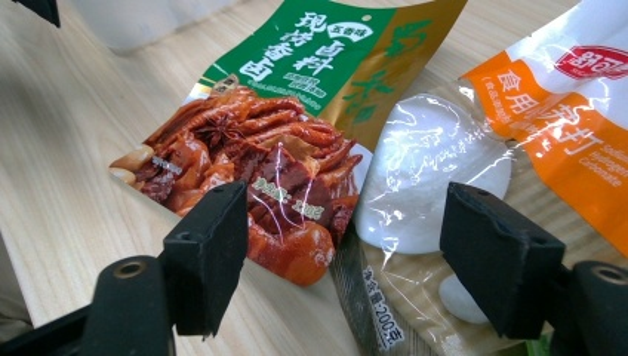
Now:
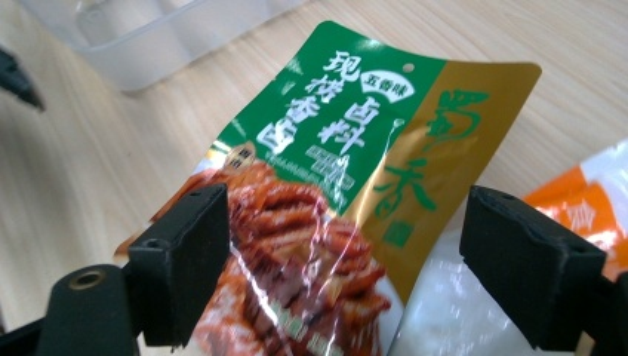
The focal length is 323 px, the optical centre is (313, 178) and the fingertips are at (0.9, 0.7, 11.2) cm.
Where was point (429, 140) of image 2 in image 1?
[387, 58]
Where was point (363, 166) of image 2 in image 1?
[333, 82]
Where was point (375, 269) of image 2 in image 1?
[347, 143]
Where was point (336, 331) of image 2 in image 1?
[318, 195]
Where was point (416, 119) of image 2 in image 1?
[376, 49]
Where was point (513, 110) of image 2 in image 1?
[448, 25]
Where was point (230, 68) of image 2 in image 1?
[213, 33]
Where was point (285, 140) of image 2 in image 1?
[264, 71]
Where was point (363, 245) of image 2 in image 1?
[337, 134]
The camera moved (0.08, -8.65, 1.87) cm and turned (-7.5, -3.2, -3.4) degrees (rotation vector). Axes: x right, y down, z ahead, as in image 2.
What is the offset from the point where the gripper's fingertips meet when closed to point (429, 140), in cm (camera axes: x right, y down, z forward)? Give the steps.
In image 1: (387, 58)
Lens distortion: small
Without the rotation = (387, 58) rotated by (7.5, 3.2, 3.4) degrees = (420, 10)
Shift in y = 10 - 140 = -130 px
Pixels from centre = 10 - 178 = -168 px
Depth = (focal length · move down - pixels from centre · move ahead) / shift = (323 · (-8.65) - (-168) · 1.87) / (-130) = (-2793.95 - (-314.16)) / (-130) = -2479.79 / (-130) = 19.1 cm
Right of the camera = (x - centre x) · depth / focal length = (429 - 313) · 19.1 / 323 = 6.9 cm
Down from the camera = (y - centre y) · depth / focal length = (140 - 178) · 19.1 / 323 = -2.2 cm
From the fingertips = (right, down, depth) - fingertips = (6.9, -2.2, 19.1) - (0.9, 0.7, 11.2) = (6.0, -2.9, 7.9) cm
Would the fingertips close on that exact spot? no
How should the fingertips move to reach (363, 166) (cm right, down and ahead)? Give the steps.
In image 1: (333, 82)
Lens distortion: small
Without the rotation = (333, 82) rotated by (7.5, 3.2, 3.4) degrees = (360, 35)
Shift in y = 35 - 166 = -131 px
Pixels from centre = 35 - 178 = -143 px
Depth = (focal length · move down - pixels from centre · move ahead) / shift = (323 · (-8.65) - (-143) · 1.87) / (-131) = (-2793.95 - (-267.41)) / (-131) = -2526.54 / (-131) = 19.3 cm
Right of the camera = (x - centre x) · depth / focal length = (363 - 313) · 19.3 / 323 = 3.0 cm
Down from the camera = (y - centre y) · depth / focal length = (166 - 178) · 19.3 / 323 = -0.7 cm
From the fingertips = (right, down, depth) - fingertips = (3.0, -0.7, 19.3) - (0.9, 0.7, 11.2) = (2.1, -1.4, 8.1) cm
Would the fingertips close on that exact spot? no
